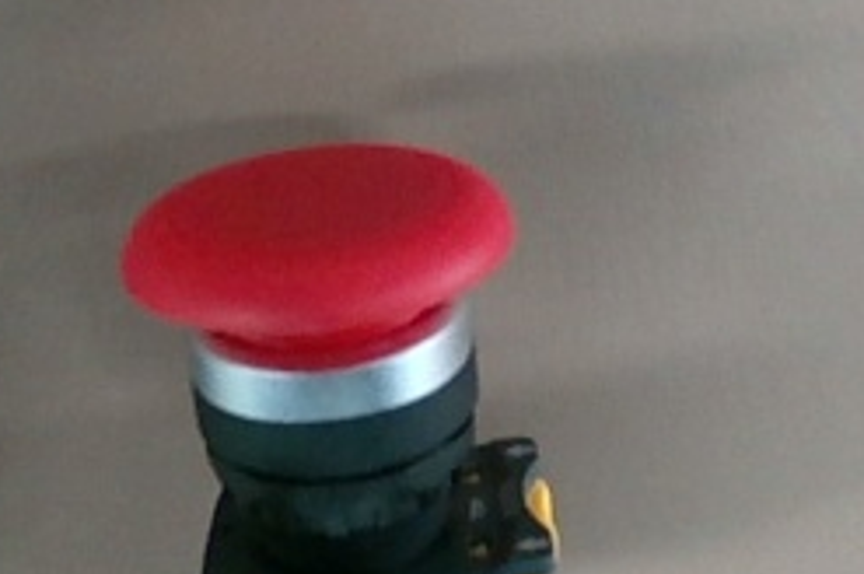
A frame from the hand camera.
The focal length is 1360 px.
[request] how wide the red button seen at (316, 260) is in m? Reply in plain English.
[reply] A grasp on the red button seen at (316, 260) requires a jaw opening of about 0.038 meters.
[request] What distance separates the red button seen at (316, 260) from the camera in m? Reply in plain English.
[reply] The z-distance from the camera to the red button seen at (316, 260) is 0.129 meters.
